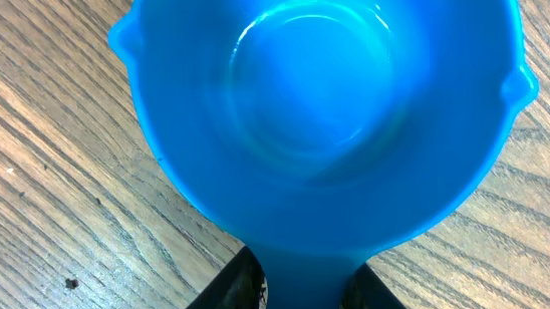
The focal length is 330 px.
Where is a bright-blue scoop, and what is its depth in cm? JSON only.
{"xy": [333, 81], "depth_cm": 11.7}
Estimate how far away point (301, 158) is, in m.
0.118
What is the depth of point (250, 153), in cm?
11.4
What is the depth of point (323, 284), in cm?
7.8
